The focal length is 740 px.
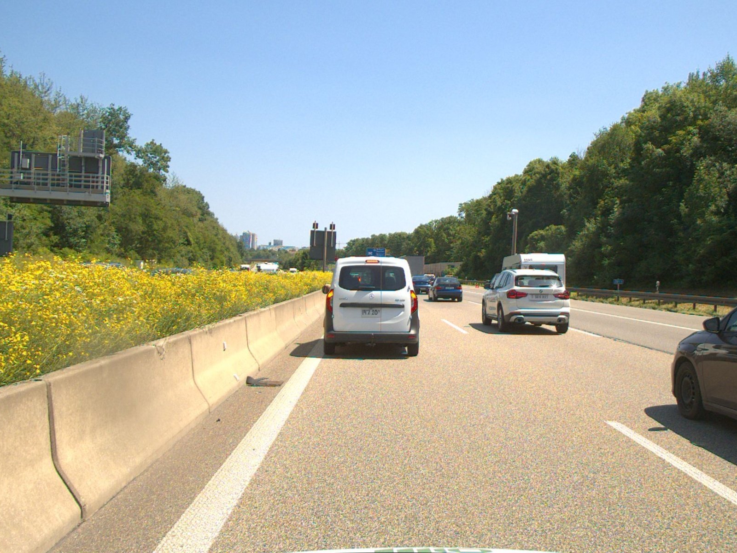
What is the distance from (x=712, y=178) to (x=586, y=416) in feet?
151

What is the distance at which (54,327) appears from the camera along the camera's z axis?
4.89 metres

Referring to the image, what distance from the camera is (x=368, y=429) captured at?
7.28 meters

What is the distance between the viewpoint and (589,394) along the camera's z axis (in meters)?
9.58

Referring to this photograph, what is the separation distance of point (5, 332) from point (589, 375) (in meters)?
8.99

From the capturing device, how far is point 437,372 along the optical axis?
11491 mm

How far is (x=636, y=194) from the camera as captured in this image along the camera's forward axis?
186 ft

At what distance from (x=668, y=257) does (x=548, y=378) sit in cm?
4680

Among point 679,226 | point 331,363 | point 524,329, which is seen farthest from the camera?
point 679,226

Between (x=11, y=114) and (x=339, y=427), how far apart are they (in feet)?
276

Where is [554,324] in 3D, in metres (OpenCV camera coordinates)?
(5.01, 1.23, 19.83)

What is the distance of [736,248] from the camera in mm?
44372

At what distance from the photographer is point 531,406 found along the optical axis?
8605 mm

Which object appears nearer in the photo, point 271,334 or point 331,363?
point 331,363

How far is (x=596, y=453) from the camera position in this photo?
6433 millimetres

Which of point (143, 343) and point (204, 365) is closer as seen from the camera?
point (143, 343)

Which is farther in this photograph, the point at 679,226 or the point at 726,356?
the point at 679,226

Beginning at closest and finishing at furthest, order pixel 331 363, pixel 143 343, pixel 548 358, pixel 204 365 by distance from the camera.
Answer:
pixel 143 343
pixel 204 365
pixel 331 363
pixel 548 358

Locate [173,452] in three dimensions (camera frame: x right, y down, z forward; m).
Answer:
(-1.61, 1.39, 6.24)

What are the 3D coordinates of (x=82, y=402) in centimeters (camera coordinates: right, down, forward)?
(-190, 80, 500)

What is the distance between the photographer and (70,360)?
510cm

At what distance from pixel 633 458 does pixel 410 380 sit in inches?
186

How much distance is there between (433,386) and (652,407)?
2844mm
